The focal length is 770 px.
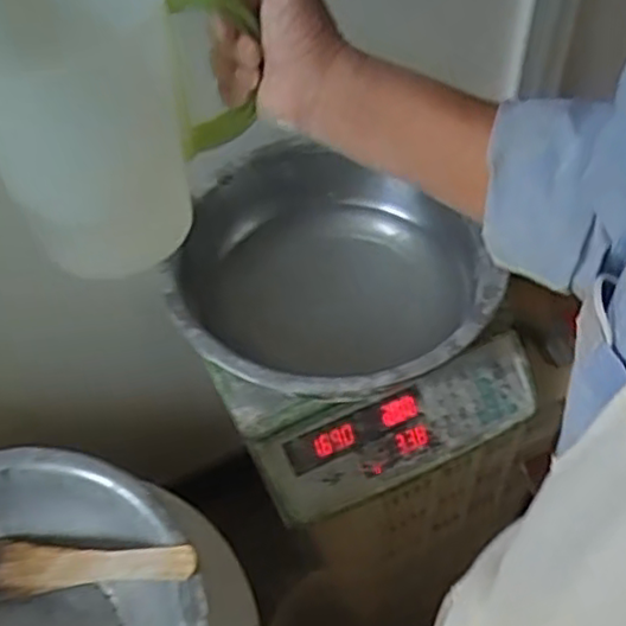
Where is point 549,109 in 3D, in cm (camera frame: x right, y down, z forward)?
(13.4, -11.5, 44.0)

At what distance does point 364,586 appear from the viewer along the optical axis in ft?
3.683

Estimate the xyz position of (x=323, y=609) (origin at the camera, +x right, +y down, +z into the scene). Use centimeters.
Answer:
(1.6, 46.4, 118.5)

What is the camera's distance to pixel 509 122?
43.7cm

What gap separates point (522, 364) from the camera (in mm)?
852

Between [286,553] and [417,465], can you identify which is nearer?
[417,465]

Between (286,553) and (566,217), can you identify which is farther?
(286,553)

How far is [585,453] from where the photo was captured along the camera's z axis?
1.032 feet

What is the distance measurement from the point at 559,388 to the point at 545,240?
1.606 feet

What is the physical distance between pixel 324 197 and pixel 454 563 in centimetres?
59.9

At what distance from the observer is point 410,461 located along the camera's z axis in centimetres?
81.5

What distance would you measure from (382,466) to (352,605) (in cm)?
47.8

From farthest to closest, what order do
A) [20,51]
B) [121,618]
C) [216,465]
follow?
[216,465] > [121,618] > [20,51]

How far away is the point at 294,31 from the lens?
0.442m

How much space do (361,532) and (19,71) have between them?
76.1 centimetres

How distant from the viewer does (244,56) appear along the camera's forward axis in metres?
0.463

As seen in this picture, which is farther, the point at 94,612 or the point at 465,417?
the point at 465,417

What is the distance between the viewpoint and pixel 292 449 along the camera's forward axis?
0.789 meters

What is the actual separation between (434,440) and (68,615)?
401mm

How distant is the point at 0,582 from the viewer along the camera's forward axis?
0.628 meters

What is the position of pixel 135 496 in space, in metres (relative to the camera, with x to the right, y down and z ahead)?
(-0.141, 0.146, 0.615)

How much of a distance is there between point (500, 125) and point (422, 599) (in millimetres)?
925

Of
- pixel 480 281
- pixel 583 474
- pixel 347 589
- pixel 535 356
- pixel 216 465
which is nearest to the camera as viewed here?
pixel 583 474
